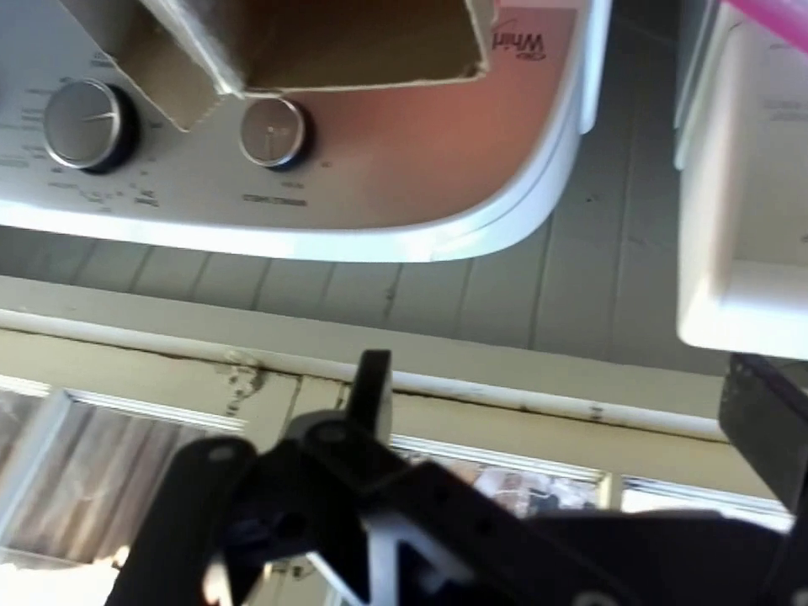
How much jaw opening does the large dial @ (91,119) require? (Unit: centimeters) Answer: I'd say 7.0 cm.
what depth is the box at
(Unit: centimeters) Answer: Maybe 25.1 cm.
